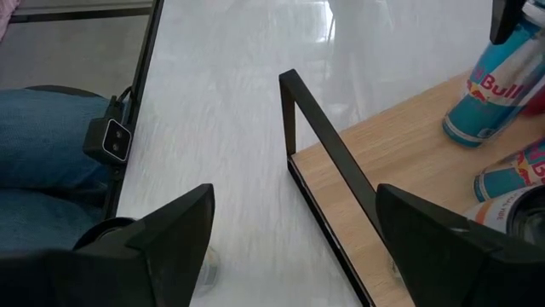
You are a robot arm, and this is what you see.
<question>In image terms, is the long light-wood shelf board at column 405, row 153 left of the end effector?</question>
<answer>Nope</answer>
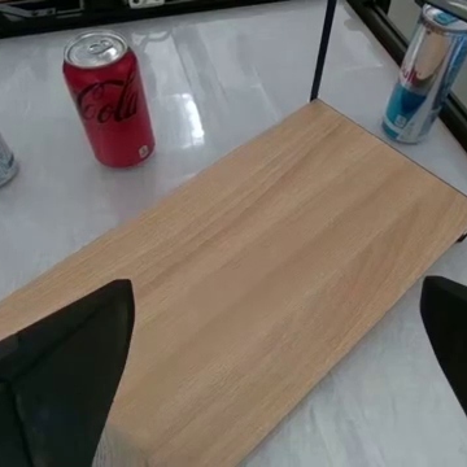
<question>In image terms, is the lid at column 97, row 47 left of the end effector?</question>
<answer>Yep</answer>
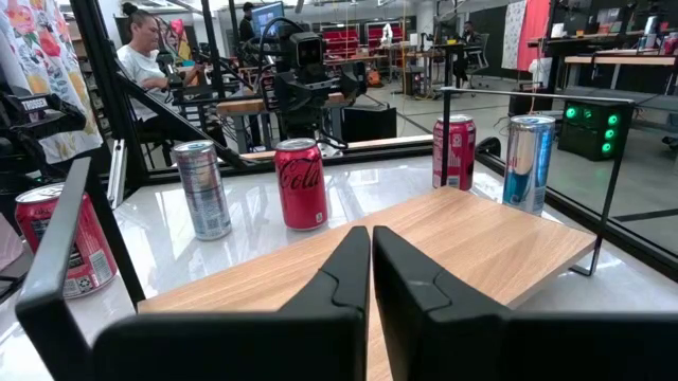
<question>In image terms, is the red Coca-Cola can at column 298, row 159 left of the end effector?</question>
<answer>Yep</answer>
